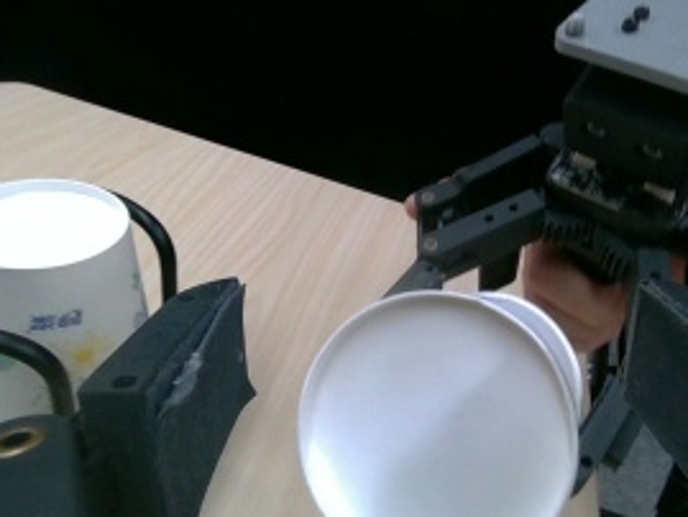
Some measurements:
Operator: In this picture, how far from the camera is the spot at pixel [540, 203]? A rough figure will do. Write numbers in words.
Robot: one hundred ninety-five millimetres
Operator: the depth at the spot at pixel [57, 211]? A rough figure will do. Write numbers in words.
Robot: one hundred ninety-seven millimetres
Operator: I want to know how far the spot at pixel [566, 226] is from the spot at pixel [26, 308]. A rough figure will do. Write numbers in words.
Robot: one hundred eighty millimetres
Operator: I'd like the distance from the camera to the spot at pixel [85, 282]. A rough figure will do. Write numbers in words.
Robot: one hundred seventy-nine millimetres
